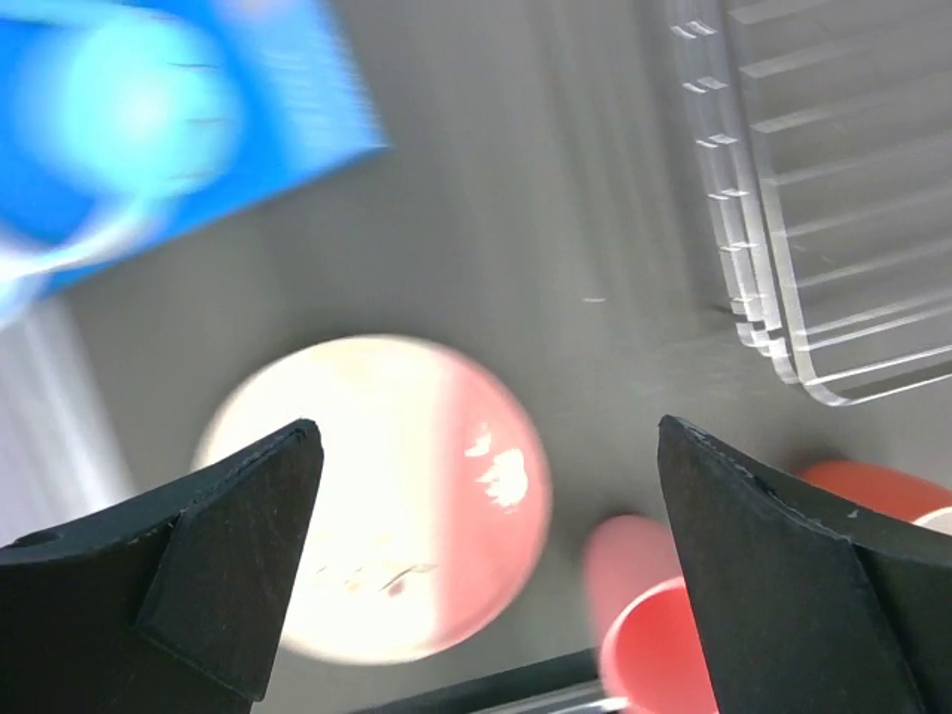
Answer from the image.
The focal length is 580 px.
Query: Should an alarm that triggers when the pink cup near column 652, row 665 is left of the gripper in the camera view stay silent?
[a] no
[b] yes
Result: [b]
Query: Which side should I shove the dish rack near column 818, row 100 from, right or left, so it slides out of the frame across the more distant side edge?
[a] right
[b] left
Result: [a]
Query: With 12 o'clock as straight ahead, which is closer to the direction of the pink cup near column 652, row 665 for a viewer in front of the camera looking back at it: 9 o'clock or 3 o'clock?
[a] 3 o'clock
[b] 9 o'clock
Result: [b]
